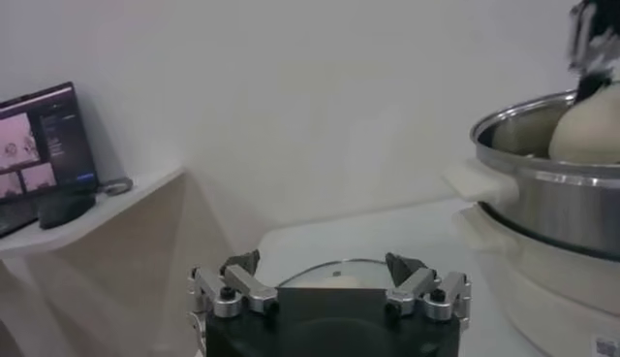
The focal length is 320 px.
For this image, determine the depth of the spot at (63, 16). [centimetres]
73.4cm.

Nearer to camera: the spot at (160, 28), or the spot at (434, 34)?
The spot at (434, 34).

For this image, is the spot at (85, 33) less than 200cm away from the camera? Write 1 for yes and 0 for no.
1

The spot at (385, 189) is how far from the spot at (434, 34)? [centimetres]
32.9cm.

Which one is less deep in the scene, the spot at (385, 189) or the spot at (575, 222)?
The spot at (575, 222).

Q: distance between the spot at (160, 28) and the spot at (63, 16)? [centimetres]
24.7cm.

If I'm looking through this camera, how far away is the spot at (534, 130)? [centimetres]
41.1cm.

